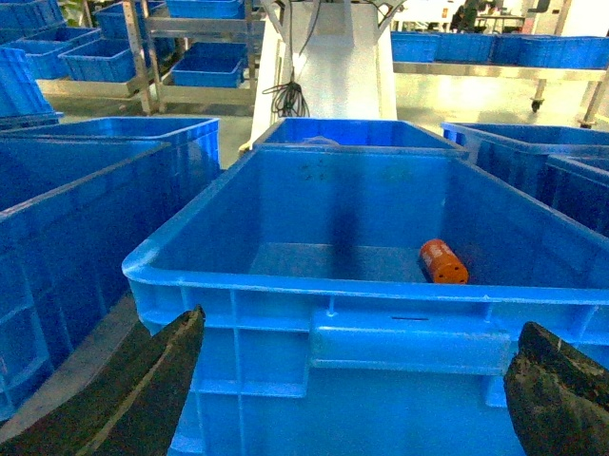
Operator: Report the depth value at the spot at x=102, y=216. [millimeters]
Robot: 425 millimeters
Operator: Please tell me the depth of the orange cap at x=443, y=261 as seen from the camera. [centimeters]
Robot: 50.5 centimeters
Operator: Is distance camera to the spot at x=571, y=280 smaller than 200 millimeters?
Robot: No
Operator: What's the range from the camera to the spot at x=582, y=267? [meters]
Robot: 0.282 meters
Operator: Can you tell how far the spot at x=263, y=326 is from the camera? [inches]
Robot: 8.1 inches
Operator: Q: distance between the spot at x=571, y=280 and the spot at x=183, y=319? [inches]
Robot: 12.0 inches
